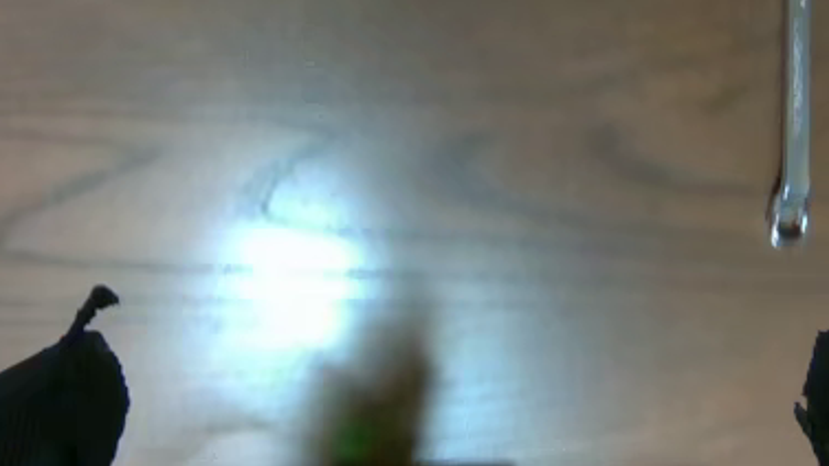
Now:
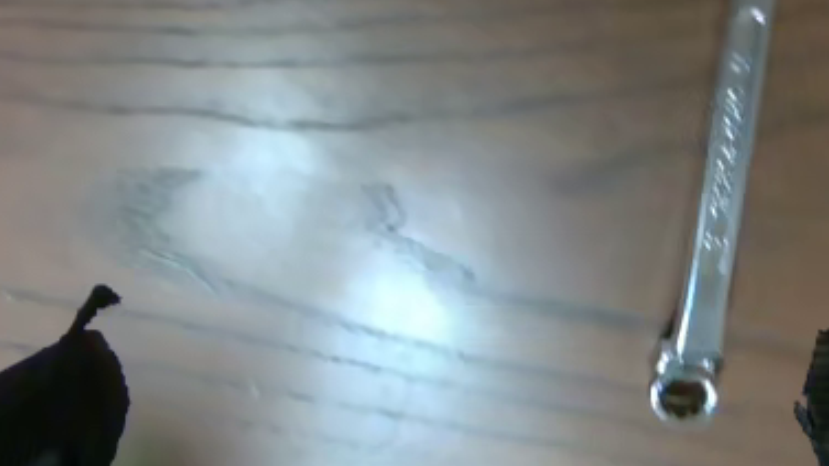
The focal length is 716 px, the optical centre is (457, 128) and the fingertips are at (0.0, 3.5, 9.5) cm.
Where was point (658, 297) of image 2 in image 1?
[768, 166]
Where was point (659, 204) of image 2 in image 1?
[760, 115]
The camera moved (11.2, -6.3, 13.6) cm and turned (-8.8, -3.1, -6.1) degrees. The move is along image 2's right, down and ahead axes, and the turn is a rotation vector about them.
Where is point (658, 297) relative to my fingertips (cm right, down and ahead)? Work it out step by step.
Same point in image 1: (768, 166)
Lens distortion: small
Corrected for the turn = (768, 166) rotated by (8.8, 3.1, 6.1) degrees = (815, 91)
Disparity in y = 91 - 297 = -206 px
Pixels from centre = 91 - 128 = -37 px
Depth = (focal length * move down - pixels from centre * move ahead) / disparity = (716 * (-6.3) - (-37) * 13.6) / (-206) = (-4510.8 - (-503.2)) / (-206) = -4007.6 / (-206) = 19.5 cm
Right of the camera = (x - centre x) * depth / focal length = (658 - 457) * 19.5 / 716 = 5.5 cm
Down from the camera = (y - centre y) * depth / focal length = (297 - 128) * 19.5 / 716 = 4.6 cm
Offset = (right, down, depth) - fingertips = (5.5, 4.6, 19.5) - (0.0, 3.5, 9.5) = (5.5, 1.1, 10.0) cm
Between the fingers? no
